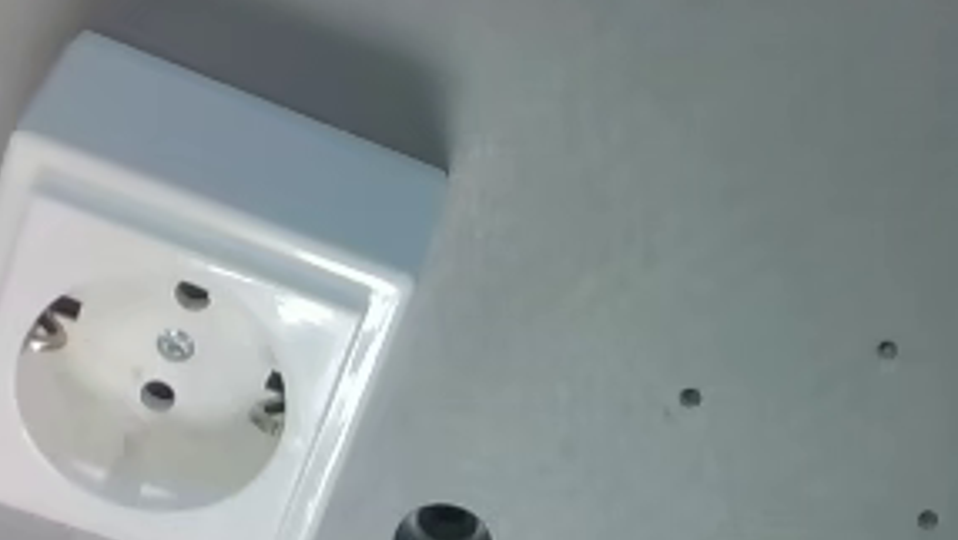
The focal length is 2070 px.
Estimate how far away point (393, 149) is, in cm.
34.0
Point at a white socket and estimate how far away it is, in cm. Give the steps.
Pixel: (195, 273)
Opposite edges: (90, 529), (255, 100)
Span in pixels = sqrt((255 - 90)^2 + (529 - 100)^2) = 460 px
Physical span ≈ 7.2 cm
Distance = focal length * physical span / span in pixels = 2070 * 7.2 / 460 = 32.4 cm
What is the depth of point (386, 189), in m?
0.325
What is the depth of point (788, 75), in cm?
33.6
